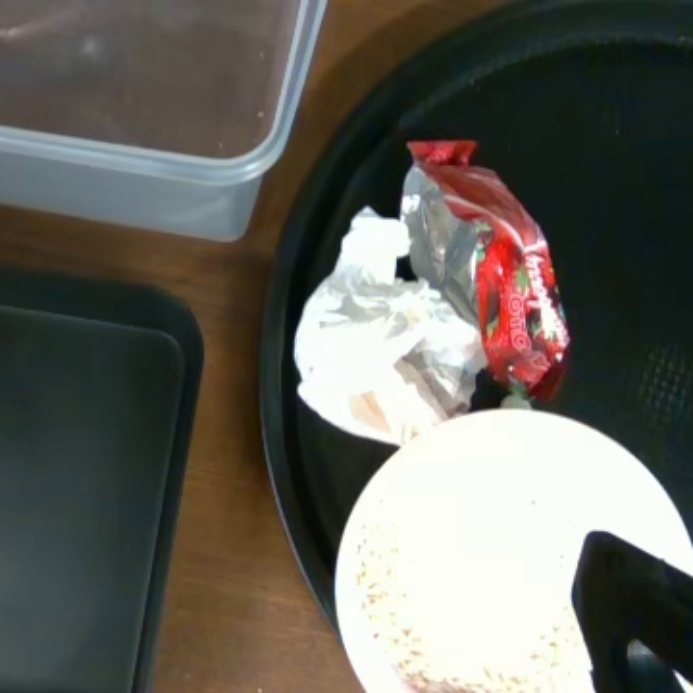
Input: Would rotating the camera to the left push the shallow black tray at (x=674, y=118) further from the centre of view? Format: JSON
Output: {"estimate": "yes"}
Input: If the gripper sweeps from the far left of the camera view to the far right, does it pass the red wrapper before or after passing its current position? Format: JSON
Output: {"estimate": "after"}
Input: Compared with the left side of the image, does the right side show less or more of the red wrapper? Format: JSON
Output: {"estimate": "more"}
